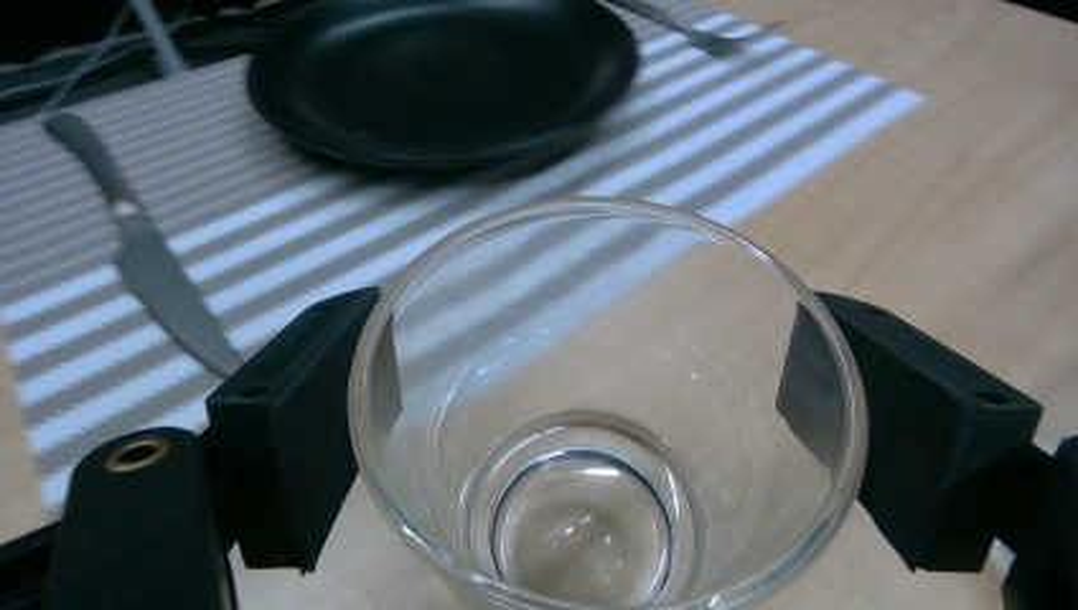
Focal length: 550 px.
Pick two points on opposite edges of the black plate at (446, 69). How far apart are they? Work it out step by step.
Physical size: about 19.6 cm
Edge pixels: (247, 85), (629, 85)
Size in pixels = 629 - 247 = 382 px
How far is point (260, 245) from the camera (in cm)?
24.1
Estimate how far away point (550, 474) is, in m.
0.134
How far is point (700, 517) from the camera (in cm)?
12.1
